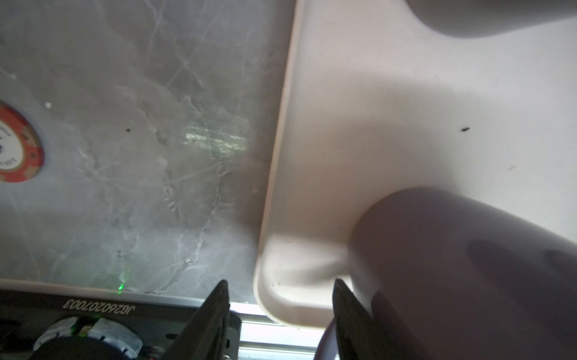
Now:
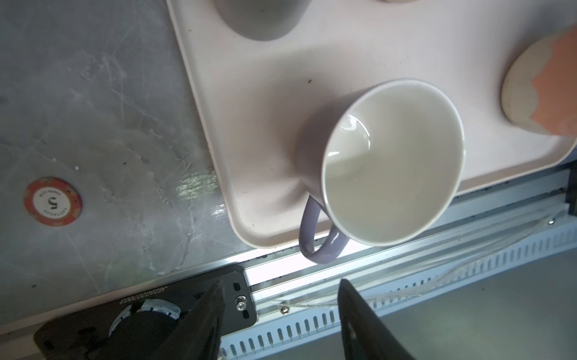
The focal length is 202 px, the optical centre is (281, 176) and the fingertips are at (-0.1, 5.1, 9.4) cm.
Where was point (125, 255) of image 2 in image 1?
[89, 252]
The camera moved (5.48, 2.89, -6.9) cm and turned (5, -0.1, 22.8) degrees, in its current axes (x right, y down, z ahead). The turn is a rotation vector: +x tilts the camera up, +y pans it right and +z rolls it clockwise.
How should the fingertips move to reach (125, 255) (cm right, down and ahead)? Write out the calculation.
In image 1: (89, 252)
Lens distortion: small
Without the rotation = (89, 252) rotated by (-5, 0.1, -22.8) degrees = (130, 346)
Shift in y = 346 − 255 = 91 px
Pixels from centre = 346 − 176 = 170 px
Depth = (focal length × move down − pixels from centre × move ahead) ÷ shift = (202 × 2.89 − 170 × (-6.9)) ÷ 91 = (583.78 − (-1173)) ÷ 91 = 1756.78 ÷ 91 = 19.3 cm
Right of the camera ≈ -14.9 cm
Down from the camera ≈ 7.1 cm
Offset = (right, down, depth) − fingertips = (-14.9, 7.1, 19.3) − (-0.1, 5.1, 9.4) = (-14.8, 2.0, 9.9) cm
Would closing now pinch that exact spot? no
